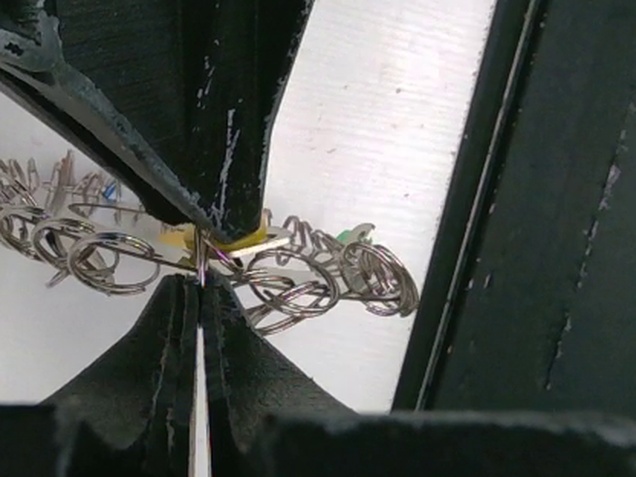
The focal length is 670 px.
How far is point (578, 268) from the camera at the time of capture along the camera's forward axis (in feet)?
1.353

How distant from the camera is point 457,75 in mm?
380

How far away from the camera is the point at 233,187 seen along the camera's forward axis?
0.149 m

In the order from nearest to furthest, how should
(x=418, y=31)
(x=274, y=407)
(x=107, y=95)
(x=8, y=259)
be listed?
(x=274, y=407) → (x=107, y=95) → (x=8, y=259) → (x=418, y=31)

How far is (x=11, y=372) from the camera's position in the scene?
13.90 inches

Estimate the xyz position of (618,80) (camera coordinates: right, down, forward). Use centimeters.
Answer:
(16.7, -9.0, 40.0)

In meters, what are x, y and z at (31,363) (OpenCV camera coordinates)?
(-0.160, 0.070, 0.355)

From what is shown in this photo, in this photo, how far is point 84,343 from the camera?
35.9cm

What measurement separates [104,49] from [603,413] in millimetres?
404

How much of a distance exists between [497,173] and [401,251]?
2.78 inches

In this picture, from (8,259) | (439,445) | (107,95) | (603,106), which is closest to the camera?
(439,445)

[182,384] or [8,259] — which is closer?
[182,384]

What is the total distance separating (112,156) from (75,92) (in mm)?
24

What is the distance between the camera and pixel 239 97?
5.45 inches

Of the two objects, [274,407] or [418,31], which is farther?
[418,31]

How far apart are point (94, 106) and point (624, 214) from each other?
1.216ft

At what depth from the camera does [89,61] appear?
106mm

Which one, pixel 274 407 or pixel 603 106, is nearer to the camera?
pixel 274 407

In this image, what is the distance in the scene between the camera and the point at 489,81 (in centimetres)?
38.6

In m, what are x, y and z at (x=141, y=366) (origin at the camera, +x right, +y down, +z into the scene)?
(-0.024, 0.017, 0.089)

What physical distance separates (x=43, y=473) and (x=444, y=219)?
371 millimetres

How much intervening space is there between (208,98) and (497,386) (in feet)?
1.076

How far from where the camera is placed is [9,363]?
1.155 feet
